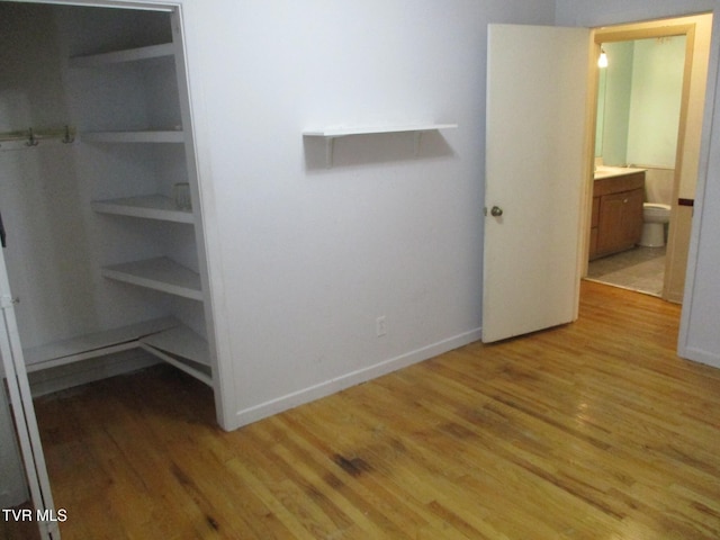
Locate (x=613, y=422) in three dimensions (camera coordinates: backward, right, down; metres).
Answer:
(-2.89, 1.27, 0.77)

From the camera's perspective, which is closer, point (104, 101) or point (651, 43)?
point (104, 101)

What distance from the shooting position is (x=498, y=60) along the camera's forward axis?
342cm

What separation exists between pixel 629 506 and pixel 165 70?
3138mm

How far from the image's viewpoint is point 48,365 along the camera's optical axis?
10.3ft

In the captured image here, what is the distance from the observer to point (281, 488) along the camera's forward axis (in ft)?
8.10

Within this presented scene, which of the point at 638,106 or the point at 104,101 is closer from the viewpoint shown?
the point at 104,101

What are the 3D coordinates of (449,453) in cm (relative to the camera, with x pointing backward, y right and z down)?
(-267, 42, 86)

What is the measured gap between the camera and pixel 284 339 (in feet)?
10.0

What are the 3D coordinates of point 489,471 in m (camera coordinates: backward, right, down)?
(-2.53, 0.57, 0.89)

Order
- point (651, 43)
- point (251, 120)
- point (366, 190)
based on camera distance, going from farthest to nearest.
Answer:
point (651, 43) > point (366, 190) > point (251, 120)

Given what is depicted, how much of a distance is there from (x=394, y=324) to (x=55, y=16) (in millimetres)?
2575

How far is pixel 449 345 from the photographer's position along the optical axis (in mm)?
3816

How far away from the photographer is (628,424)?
286cm

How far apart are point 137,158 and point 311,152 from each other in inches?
50.2

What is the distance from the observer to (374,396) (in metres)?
3.24

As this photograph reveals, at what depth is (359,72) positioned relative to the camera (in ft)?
9.93

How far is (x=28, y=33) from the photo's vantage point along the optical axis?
10.2 feet

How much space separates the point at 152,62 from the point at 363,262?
1685 mm

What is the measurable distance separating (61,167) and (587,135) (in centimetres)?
357

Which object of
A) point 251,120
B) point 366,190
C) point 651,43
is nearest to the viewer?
point 251,120

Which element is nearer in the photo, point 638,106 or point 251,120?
point 251,120

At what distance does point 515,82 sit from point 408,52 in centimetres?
75
